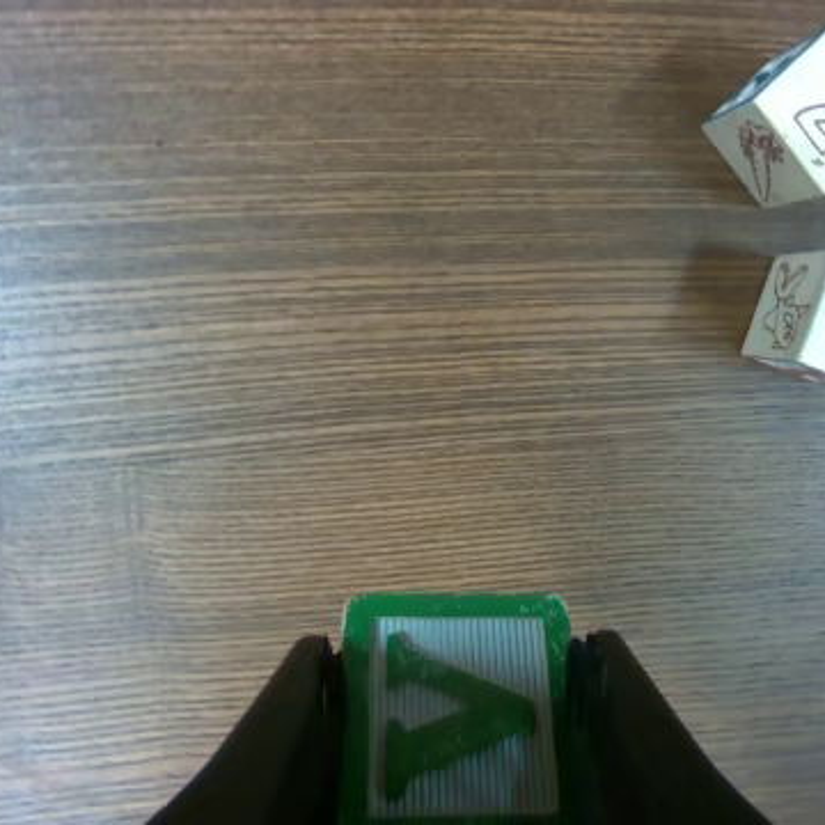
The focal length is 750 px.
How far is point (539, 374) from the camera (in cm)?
21.0
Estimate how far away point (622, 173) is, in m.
0.205
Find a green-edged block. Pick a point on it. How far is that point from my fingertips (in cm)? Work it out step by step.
Where the fingertips would meet: pixel (456, 677), depth ≈ 9.5 cm
Green-edged block: pixel (452, 654), depth ≈ 8.6 cm
Forward = object depth − fingertip depth = 8.6 − 9.5 = -0.9 cm
Right of the fingertips ≈ 0.0 cm
Down from the fingertips ≈ -0.6 cm
Distance = √(forward² + right² + down²) = √((-0.9)² + 0.0² + (-0.6)²) = 1.1 cm
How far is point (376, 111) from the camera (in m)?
0.194
